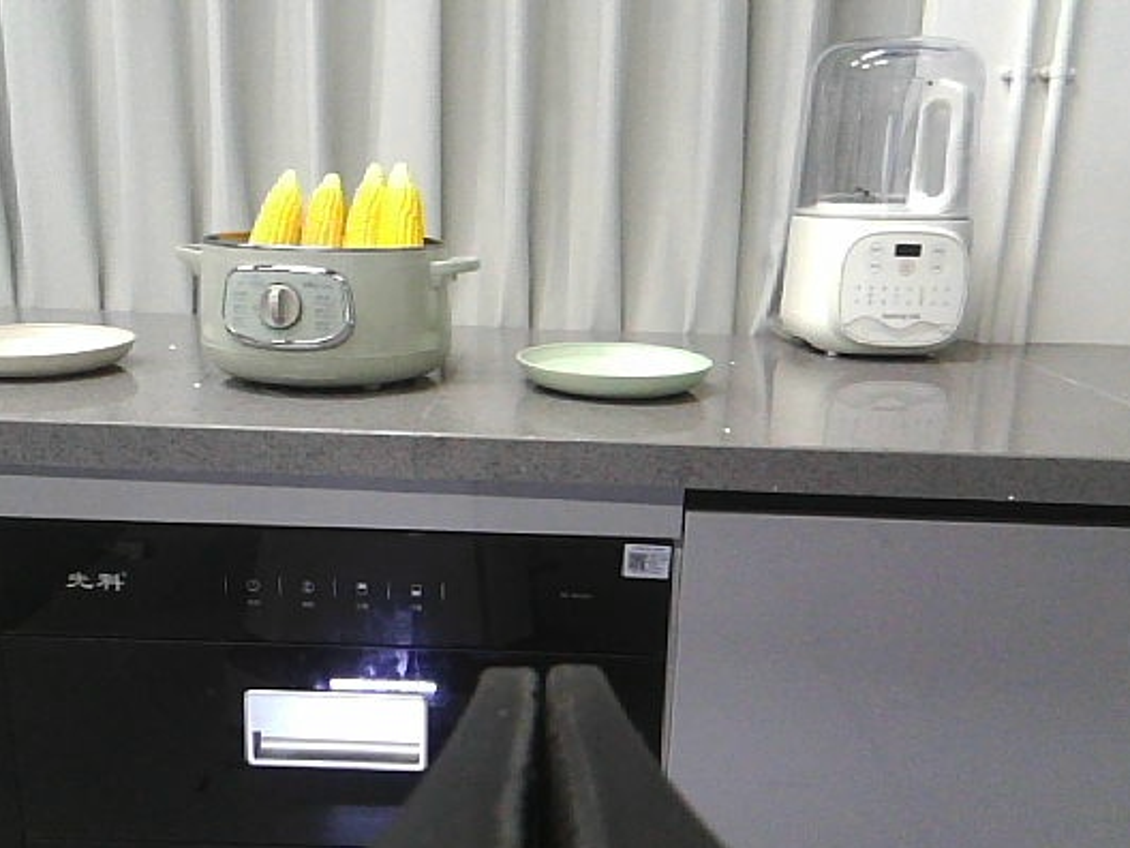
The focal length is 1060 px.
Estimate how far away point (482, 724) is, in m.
0.101
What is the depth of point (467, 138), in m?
1.439
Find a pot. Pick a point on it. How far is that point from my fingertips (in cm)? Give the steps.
Where the fingertips would meet: pixel (546, 744), depth ≈ 12.0 cm
Pot: pixel (292, 315), depth ≈ 95.4 cm
Ahead = object depth - fingertip depth = 95.4 - 12.0 = 83.4 cm
Right of the fingertips ≈ -22.8 cm
Down from the fingertips ≈ -17.8 cm
Total distance = √(ahead² + right² + down²) = √(83.4² + (-22.8)² + (-17.8)²) = 88.3 cm
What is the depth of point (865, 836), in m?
0.984
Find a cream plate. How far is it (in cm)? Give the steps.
Position in the image: (557, 369)
Edge pixels: (525, 370), (709, 370)
Apparent size = 709 - 525 = 184 px
True size ≈ 17.9 cm
Depth = focal length · true size / apparent size = 1060 · 17.9 / 184 = 103.1 cm
